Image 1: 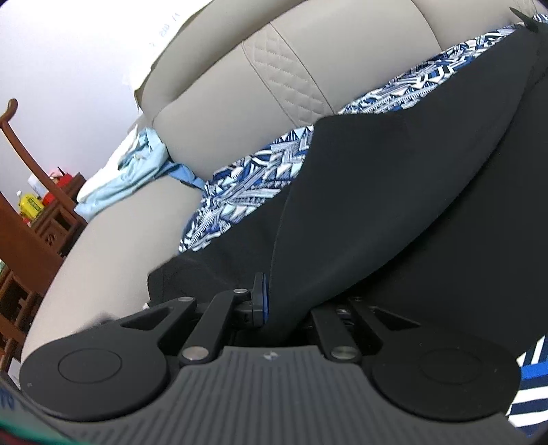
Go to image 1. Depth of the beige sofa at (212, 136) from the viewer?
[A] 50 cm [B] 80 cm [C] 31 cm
[A] 50 cm

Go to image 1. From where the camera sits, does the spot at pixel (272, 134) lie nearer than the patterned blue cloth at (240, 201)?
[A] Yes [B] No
[B] No

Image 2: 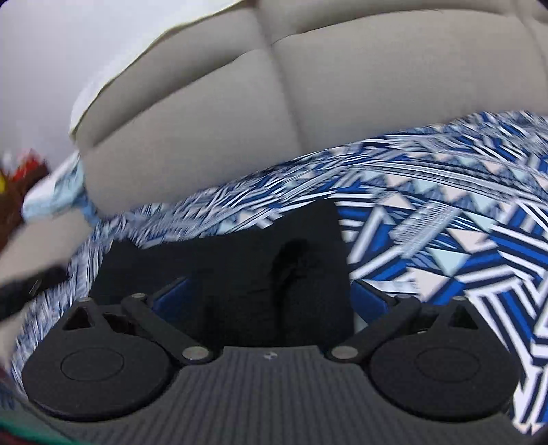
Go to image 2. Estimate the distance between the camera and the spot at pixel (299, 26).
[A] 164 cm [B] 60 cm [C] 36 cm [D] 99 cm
[C] 36 cm

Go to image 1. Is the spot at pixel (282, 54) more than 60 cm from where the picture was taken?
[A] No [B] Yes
[A] No

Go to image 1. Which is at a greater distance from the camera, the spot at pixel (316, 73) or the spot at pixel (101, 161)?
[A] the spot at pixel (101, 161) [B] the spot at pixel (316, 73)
[A] the spot at pixel (101, 161)

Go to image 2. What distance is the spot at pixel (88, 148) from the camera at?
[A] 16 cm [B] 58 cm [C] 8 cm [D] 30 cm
[B] 58 cm

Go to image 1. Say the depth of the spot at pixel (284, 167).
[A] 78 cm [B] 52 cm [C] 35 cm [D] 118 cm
[C] 35 cm

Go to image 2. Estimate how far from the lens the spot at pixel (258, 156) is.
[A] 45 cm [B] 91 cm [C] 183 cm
[A] 45 cm

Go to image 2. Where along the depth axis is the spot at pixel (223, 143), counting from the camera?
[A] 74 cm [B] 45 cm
[B] 45 cm

